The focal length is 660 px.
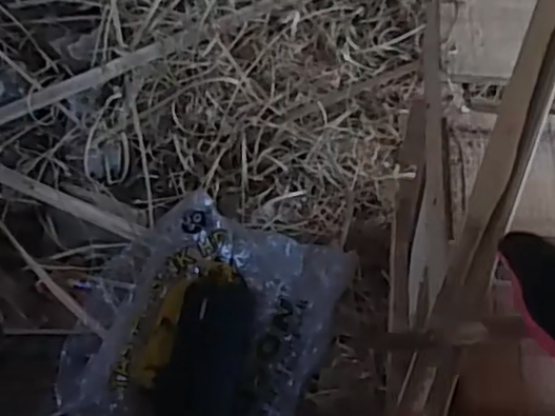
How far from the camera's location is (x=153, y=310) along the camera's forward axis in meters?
0.722

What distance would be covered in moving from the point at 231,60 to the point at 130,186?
0.682ft

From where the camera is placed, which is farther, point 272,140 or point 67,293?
point 272,140

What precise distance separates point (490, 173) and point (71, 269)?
577 millimetres

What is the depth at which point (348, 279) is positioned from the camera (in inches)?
27.70

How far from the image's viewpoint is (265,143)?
33.08 inches

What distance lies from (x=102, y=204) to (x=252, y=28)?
300 mm

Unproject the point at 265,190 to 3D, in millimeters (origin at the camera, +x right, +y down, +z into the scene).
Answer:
(-14, -21, 823)

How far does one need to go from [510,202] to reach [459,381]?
0.317 feet

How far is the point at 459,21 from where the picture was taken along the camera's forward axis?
18.21 inches

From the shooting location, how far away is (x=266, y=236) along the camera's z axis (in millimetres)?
738

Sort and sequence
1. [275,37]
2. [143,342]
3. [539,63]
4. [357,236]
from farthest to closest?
[275,37] → [357,236] → [143,342] → [539,63]

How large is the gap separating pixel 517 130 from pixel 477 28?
0.410 feet

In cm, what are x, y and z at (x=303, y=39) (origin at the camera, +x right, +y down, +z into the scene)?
(3.4, -21.5, 86.4)

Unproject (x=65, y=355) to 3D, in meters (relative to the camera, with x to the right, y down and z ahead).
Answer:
(-0.222, 0.156, 0.694)

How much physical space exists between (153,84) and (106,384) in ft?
1.328

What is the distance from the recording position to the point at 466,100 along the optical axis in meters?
0.436

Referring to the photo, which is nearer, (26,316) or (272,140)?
(26,316)

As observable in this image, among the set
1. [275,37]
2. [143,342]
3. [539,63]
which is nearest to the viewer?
[539,63]

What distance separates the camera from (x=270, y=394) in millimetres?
683

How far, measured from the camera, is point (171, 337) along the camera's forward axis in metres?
0.723

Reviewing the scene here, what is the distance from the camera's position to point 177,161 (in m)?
0.862

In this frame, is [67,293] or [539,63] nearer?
[539,63]
